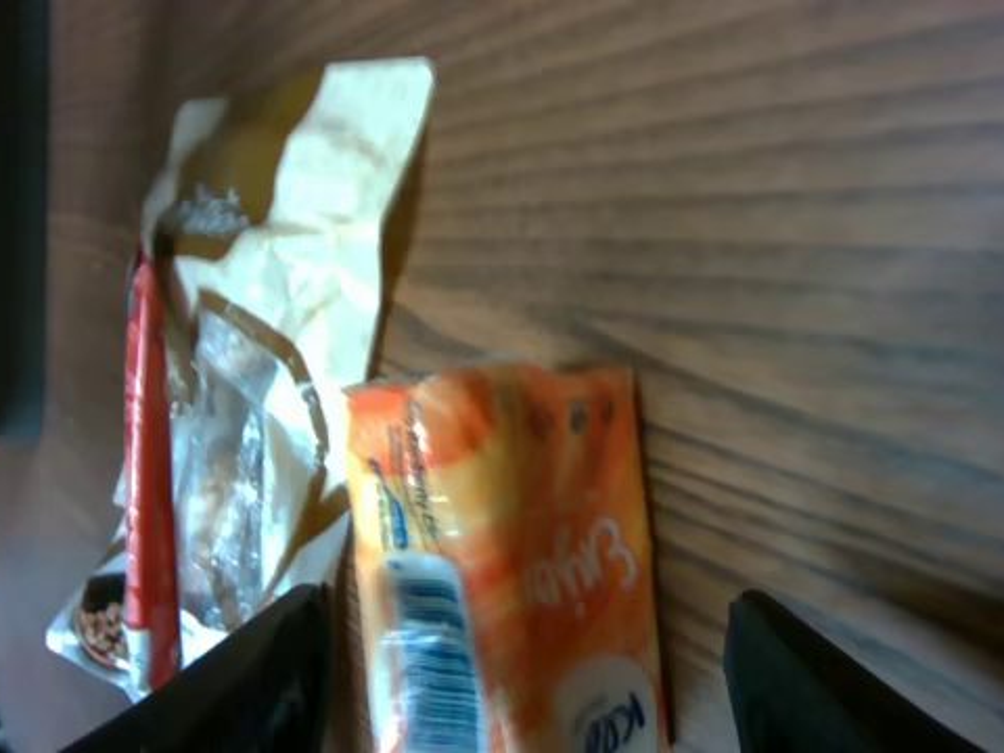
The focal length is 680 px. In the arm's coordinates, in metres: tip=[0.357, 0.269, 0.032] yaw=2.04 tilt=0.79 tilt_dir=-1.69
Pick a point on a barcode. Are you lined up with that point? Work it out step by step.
Barcode: at (442, 699)
Going straight down, the gripper lands at: (545, 617)
Error right in the picture ≈ -0.010 m
Error up in the picture ≈ -0.012 m
Picture right, in the arm's axes = (cos(yaw), sin(yaw)) = (cos(2.04), sin(2.04)) = (-0.452, 0.892)
Picture up, in the arm's axes = (-sin(yaw), cos(yaw)) = (-0.892, -0.452)
Move = error right * picture right + error up * picture up = -0.010 * (-0.452, 0.892) + (-0.012) * (-0.892, -0.452) = (0.015, -0.003) m
Target = tip + move = (0.357, 0.269) + (0.015, -0.003) = (0.372, 0.266) m
Distance to move = sqrt(0.015^2 + (-0.003)^2) = 0.015 m
Lined up (within 0.02 m)? 0.015 < 0.02, so yes
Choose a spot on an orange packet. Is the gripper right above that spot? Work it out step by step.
Orange packet: at (492, 452)
Going straight down, the gripper lands at: (545, 617)
Error right in the picture ≈ -0.004 m
Error up in the picture ≈ 0.025 m
Picture right, in the arm's axes = (cos(yaw), sin(yaw)) = (cos(2.04), sin(2.04)) = (-0.452, 0.892)
Picture up, in the arm's axes = (-sin(yaw), cos(yaw)) = (-0.892, -0.452)
Move = error right * picture right + error up * picture up = -0.004 * (-0.452, 0.892) + 0.025 * (-0.892, -0.452) = (-0.020, -0.015) m
Target = tip + move = (0.357, 0.269) + (-0.020, -0.015) = (0.337, 0.254) m
Distance to move = sqrt((-0.020)^2 + (-0.015)^2) = 0.025 m
Lined up (within 0.02 m)? 0.025 >= 0.02, so no
